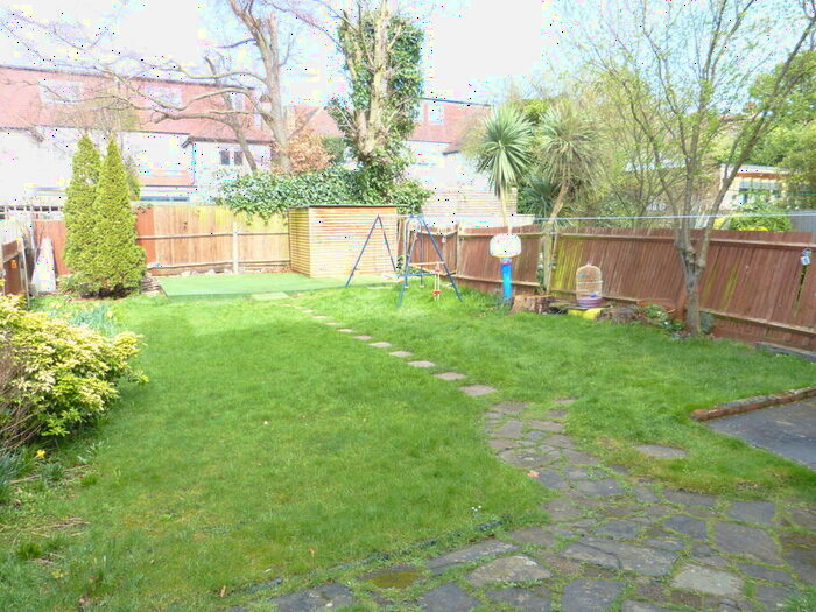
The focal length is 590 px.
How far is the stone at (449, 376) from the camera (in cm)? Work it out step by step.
Edge pixels: (434, 376), (465, 376)
Physical size ≈ 34.1 cm
Size in the image = 465 − 434 = 31 px
Depth = focal length × physical size / size in the image = 590 × 34.1 / 31 = 649.0 cm
